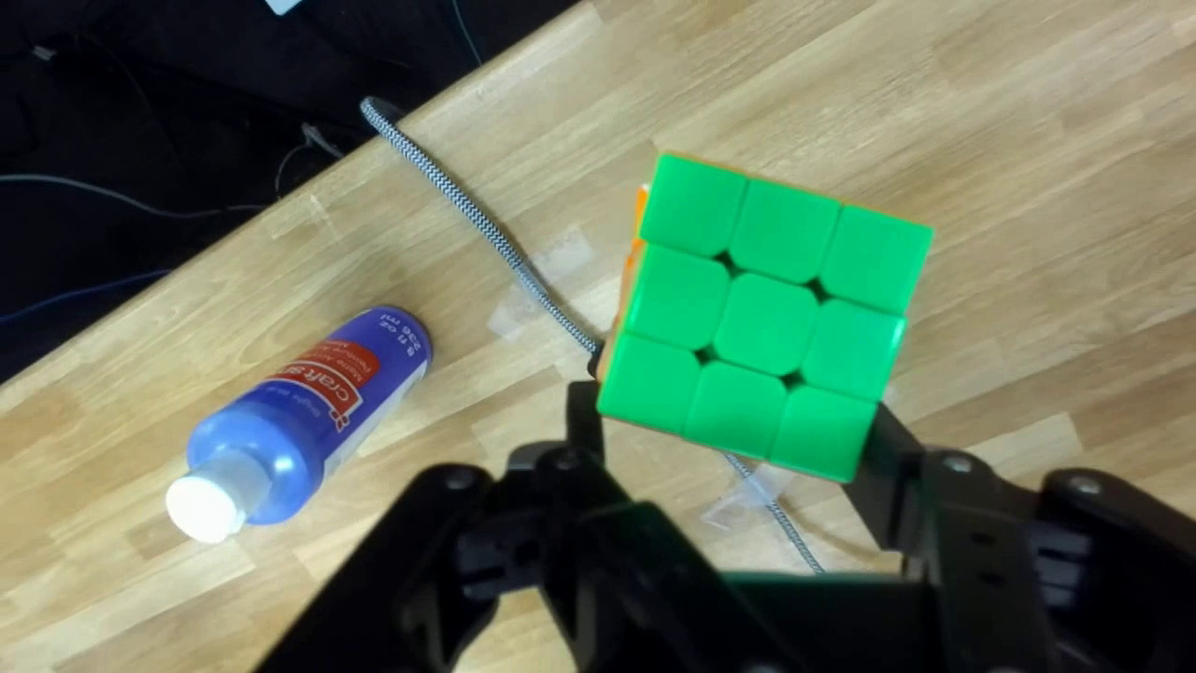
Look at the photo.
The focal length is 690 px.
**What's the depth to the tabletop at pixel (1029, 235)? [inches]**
Around 12.8 inches.

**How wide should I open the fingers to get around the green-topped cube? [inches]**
Around 0.7 inches.

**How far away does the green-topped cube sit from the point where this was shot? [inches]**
Around 5.6 inches.

